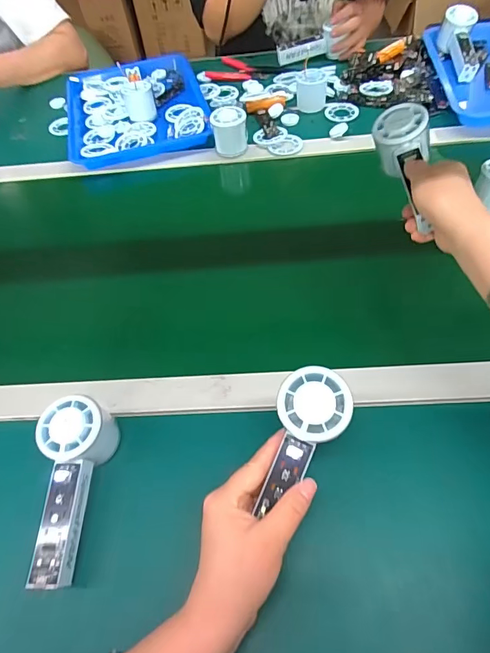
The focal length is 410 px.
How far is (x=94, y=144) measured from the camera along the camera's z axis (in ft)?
2.365

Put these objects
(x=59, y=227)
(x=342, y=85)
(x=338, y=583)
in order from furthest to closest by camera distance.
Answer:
1. (x=59, y=227)
2. (x=342, y=85)
3. (x=338, y=583)

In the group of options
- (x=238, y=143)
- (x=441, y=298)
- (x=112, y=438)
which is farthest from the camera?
(x=238, y=143)

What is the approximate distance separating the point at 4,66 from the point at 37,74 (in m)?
0.065

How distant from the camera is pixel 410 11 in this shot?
2.135 meters

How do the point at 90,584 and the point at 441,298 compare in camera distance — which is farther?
the point at 441,298

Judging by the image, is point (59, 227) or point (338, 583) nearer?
point (338, 583)

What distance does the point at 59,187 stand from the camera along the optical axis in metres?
1.248

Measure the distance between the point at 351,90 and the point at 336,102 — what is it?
4.1 cm

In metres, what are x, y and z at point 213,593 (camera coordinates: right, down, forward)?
(-0.021, 0.180, 0.277)

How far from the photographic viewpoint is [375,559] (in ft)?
1.146

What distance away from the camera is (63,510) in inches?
13.76

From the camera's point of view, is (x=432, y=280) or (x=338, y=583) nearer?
(x=338, y=583)

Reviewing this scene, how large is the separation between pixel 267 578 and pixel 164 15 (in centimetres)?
287.8

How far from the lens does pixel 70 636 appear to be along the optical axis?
32.5cm

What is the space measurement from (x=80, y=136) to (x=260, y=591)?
2.495 ft

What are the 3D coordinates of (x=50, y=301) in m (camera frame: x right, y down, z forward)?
(-0.798, -0.102, 1.692)

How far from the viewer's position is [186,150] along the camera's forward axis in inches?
28.09

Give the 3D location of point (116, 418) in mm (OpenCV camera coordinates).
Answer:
(-130, 94, 418)

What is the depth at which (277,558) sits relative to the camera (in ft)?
0.953

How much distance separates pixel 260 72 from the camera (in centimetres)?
82.9

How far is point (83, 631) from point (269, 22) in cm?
113.2

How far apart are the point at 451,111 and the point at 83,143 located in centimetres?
63.3
